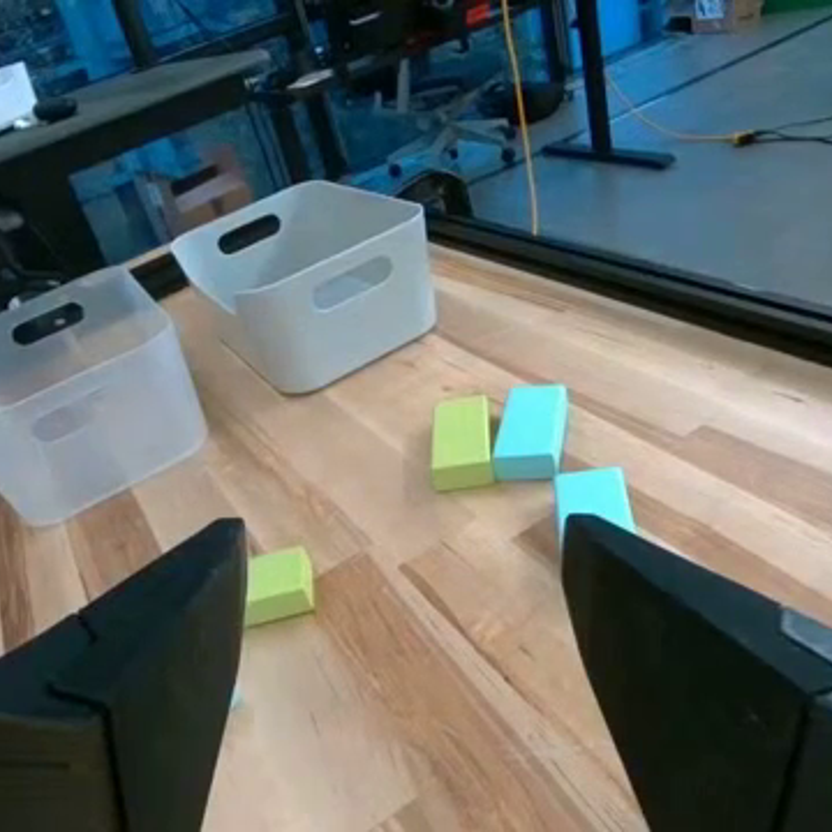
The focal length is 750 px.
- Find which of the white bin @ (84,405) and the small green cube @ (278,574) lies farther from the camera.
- It would be the white bin.
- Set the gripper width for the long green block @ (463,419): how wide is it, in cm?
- Roughly 2.9 cm.
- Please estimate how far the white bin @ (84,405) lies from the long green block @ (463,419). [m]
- Approximately 0.213 m.
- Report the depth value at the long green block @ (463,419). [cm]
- Maybe 39.7 cm.
